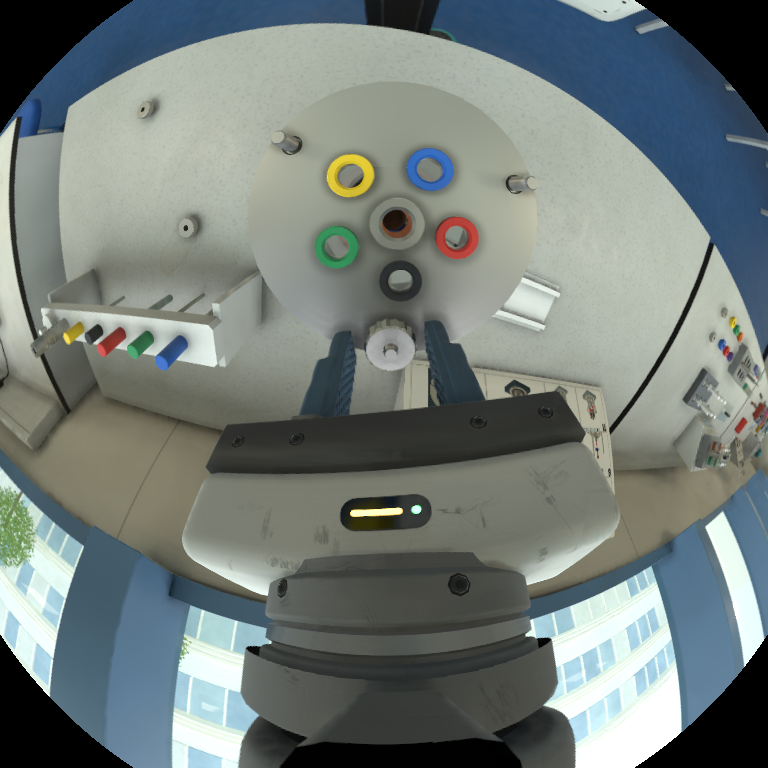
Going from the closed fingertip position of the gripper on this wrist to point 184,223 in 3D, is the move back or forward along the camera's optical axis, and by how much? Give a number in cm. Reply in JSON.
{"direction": "forward", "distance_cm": 9.8}

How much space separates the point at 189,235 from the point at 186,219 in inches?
0.94

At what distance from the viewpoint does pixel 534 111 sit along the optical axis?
0.610 ft

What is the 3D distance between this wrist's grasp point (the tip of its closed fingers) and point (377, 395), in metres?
0.30

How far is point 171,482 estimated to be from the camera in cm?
39.9

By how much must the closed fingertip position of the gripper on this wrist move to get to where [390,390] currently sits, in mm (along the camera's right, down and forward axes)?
(7, 37, 292)

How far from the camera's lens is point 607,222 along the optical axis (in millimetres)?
264

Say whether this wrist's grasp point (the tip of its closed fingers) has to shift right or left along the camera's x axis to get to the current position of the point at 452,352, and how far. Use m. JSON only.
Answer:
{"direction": "right", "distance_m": 0.028}

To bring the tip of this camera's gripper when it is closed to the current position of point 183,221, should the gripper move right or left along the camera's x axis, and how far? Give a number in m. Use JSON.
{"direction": "left", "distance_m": 0.274}

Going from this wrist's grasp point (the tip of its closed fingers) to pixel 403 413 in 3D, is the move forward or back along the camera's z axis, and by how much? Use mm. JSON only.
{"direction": "back", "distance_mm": 84}

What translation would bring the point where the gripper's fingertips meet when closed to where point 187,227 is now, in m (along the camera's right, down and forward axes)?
(-0.276, -0.191, 0.110)

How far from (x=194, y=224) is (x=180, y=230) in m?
0.03

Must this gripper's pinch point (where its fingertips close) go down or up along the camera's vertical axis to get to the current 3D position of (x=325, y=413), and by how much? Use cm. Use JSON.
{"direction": "down", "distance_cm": 3.7}

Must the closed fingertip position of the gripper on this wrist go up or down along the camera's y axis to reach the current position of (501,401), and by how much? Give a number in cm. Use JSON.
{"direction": "down", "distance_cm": 3.1}

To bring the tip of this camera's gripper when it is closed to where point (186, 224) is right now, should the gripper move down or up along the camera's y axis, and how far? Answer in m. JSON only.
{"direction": "up", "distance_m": 0.189}

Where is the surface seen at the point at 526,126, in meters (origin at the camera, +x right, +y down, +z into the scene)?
(0.177, -0.320, 0.203)

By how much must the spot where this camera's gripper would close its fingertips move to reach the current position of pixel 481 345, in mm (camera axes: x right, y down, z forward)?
(146, -33, 240)

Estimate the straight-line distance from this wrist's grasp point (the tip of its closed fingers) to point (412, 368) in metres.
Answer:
0.25

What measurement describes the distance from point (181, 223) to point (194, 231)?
0.084ft

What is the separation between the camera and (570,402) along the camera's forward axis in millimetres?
421
